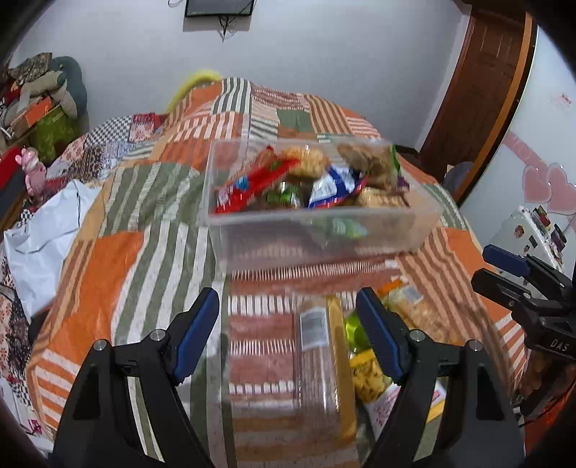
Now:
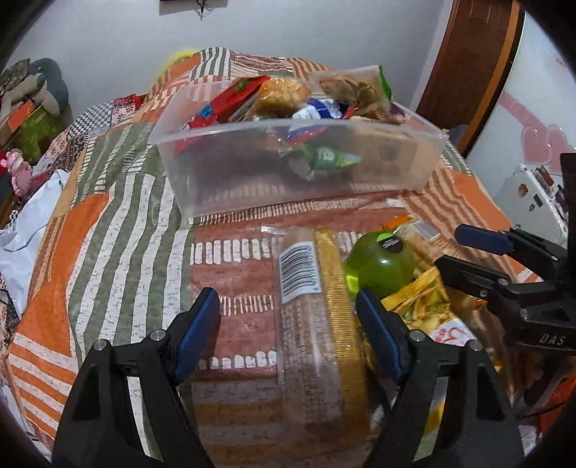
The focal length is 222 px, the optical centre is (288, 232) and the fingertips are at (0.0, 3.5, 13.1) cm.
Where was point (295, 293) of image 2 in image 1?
[312, 345]
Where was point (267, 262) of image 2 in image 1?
[288, 316]
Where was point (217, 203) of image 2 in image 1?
[246, 261]
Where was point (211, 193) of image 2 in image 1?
[240, 249]
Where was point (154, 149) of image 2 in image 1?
[186, 198]
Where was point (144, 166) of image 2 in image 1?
[178, 215]
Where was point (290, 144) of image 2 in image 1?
[311, 217]
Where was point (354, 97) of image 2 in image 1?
[367, 168]
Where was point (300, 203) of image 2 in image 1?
[314, 266]
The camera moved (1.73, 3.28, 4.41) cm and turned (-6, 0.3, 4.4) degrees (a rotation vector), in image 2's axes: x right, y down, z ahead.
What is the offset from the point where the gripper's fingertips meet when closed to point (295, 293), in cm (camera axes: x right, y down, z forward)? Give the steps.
Match in image 1: (312, 345)
Lens distortion: too large to triangulate
Depth ≈ 10.1 cm
Right of the camera = (x - centre x) × depth / focal length = (295 - 288) × 10.1 / 222 = 0.3 cm
Down from the camera = (y - centre y) × depth / focal length = (293 - 232) × 10.1 / 222 = 2.8 cm
From the fingertips = (right, down, depth) - fingertips = (0.3, 2.8, 10.1) - (0.0, 3.5, 13.1) = (0.3, -0.7, -3.0) cm
If I closed now, would that point be between the fingertips? maybe
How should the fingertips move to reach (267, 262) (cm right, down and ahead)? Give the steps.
Match in image 1: (288, 316)
Lens distortion: too large to triangulate
Depth ≈ 14.3 cm
Right of the camera = (x - centre x) × depth / focal length = (267 - 288) × 14.3 / 222 = -1.4 cm
Down from the camera = (y - centre y) × depth / focal length = (262 - 232) × 14.3 / 222 = 1.9 cm
From the fingertips = (right, down, depth) - fingertips = (-1.4, 1.9, 14.3) - (0.0, 3.5, 13.1) = (-1.4, -1.6, 1.2) cm
If I closed now, would that point be between the fingertips? no
